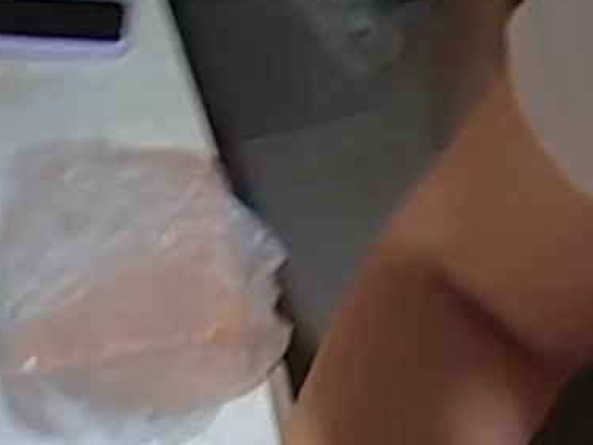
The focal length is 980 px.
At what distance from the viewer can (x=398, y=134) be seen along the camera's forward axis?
1.60 meters

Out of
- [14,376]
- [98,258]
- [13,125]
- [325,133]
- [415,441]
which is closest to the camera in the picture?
[415,441]

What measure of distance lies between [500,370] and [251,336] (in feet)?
0.46

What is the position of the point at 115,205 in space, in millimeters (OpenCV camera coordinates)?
(-91, -8, 502)

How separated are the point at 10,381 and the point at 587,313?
25.1 cm

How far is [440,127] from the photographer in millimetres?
1591

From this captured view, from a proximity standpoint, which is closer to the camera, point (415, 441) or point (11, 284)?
point (415, 441)

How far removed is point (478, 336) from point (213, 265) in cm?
16.6

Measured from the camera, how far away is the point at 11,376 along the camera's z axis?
1.427 ft

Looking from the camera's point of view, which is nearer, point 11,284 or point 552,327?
point 552,327

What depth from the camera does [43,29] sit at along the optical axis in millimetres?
740

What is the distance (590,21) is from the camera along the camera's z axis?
0.26 m

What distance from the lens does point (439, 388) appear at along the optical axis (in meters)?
0.34

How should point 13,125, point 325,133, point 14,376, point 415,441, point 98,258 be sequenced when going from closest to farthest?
point 415,441 < point 14,376 < point 98,258 < point 13,125 < point 325,133

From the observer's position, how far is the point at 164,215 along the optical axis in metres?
0.49

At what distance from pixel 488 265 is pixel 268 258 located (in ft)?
0.58

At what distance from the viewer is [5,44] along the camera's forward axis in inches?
28.45

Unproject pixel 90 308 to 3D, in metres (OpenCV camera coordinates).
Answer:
(-0.095, 0.040, 0.454)

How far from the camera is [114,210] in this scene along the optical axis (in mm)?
499

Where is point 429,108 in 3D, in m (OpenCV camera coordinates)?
(0.217, -0.185, 1.591)

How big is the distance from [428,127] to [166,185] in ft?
3.71

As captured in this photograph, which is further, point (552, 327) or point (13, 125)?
point (13, 125)

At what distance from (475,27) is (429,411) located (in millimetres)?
1273
